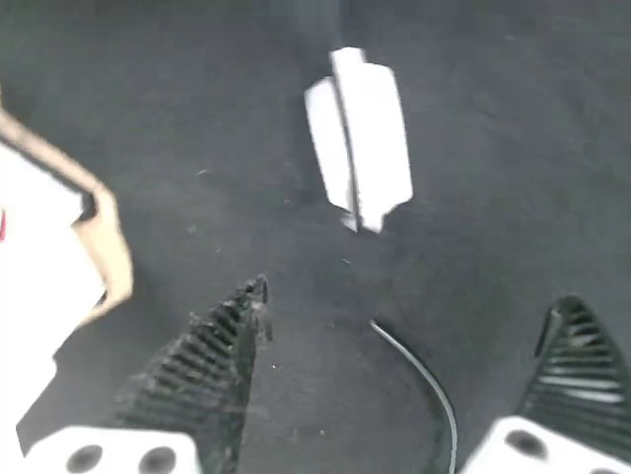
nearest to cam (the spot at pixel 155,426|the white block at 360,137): The spot at pixel 155,426.
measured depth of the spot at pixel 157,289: 23.0 cm.
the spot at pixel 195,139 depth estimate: 19.2 cm.
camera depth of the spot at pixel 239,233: 21.2 cm.
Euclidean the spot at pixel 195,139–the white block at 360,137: 7.0 cm.
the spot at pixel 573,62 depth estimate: 17.0 cm.
